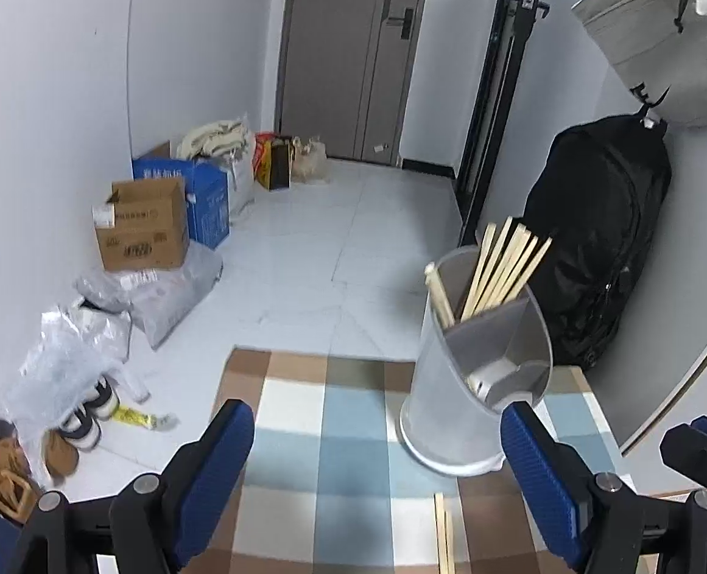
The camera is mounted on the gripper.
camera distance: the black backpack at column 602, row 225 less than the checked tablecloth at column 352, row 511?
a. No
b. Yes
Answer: a.
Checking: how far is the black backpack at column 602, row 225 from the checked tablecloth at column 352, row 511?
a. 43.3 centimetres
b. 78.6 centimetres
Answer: a.
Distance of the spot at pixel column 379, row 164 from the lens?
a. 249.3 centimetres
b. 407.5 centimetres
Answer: a.
